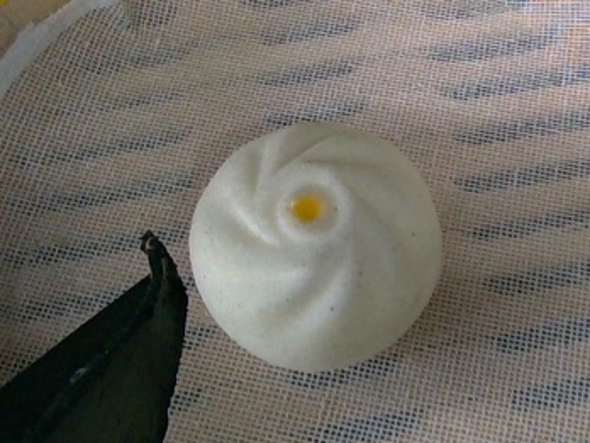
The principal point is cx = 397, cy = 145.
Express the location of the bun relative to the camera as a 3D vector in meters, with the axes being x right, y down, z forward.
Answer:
(-0.016, 0.019, 0.132)
